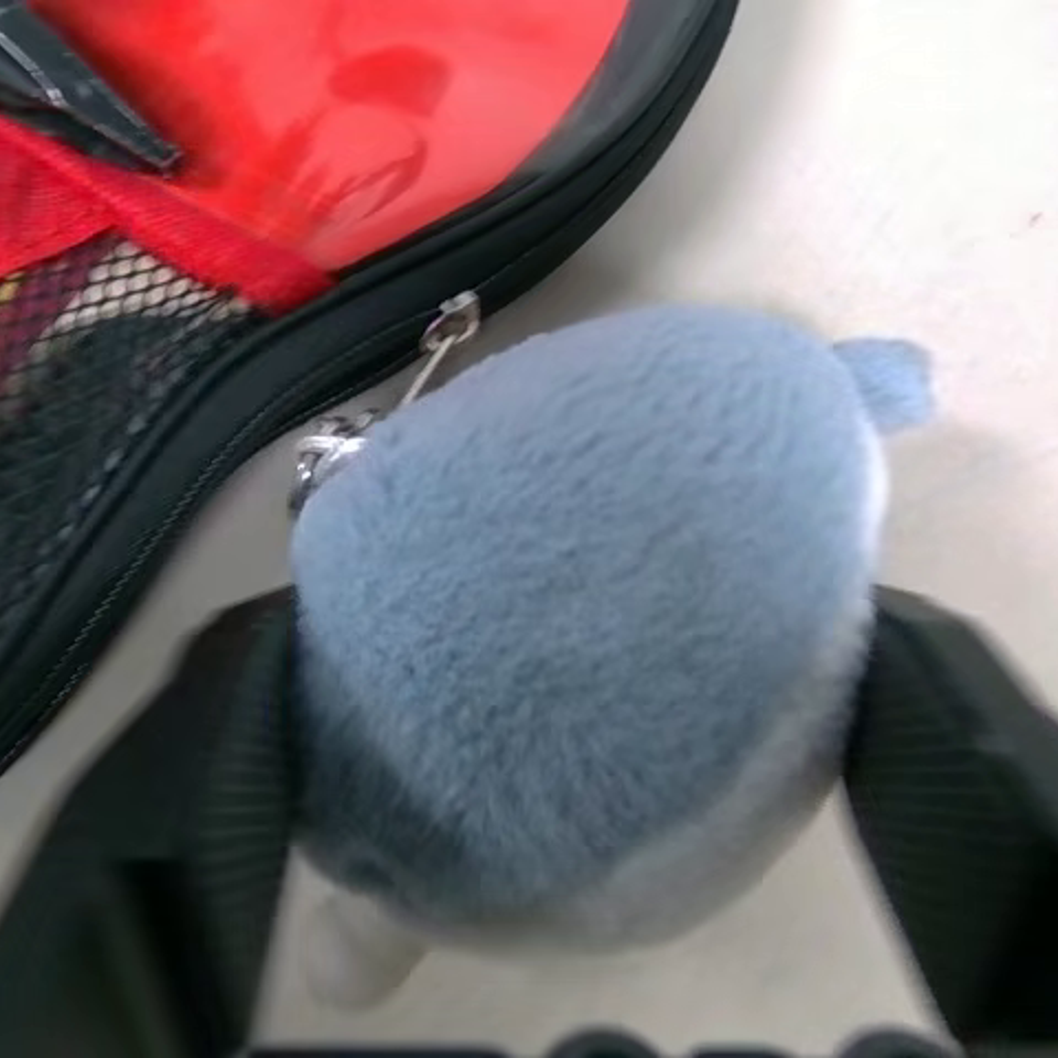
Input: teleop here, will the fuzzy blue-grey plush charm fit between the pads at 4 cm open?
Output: Nope
